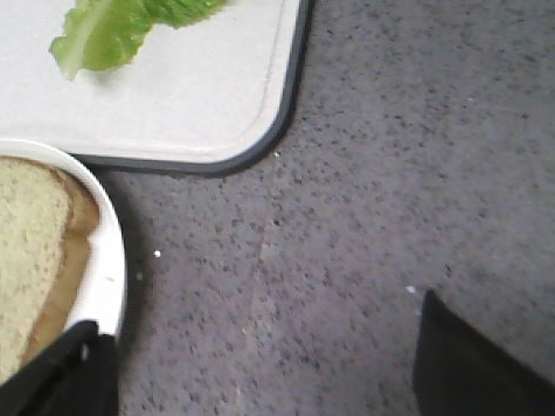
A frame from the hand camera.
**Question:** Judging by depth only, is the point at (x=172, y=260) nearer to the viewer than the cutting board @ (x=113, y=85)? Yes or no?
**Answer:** yes

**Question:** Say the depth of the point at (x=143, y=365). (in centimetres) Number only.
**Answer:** 27.8

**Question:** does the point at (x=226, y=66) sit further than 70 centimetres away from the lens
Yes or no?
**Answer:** no

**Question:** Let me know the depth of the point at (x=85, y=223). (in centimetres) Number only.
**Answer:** 29.8

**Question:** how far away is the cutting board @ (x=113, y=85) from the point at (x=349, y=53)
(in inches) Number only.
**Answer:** 5.6

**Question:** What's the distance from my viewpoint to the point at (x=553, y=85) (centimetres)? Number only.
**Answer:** 29.4

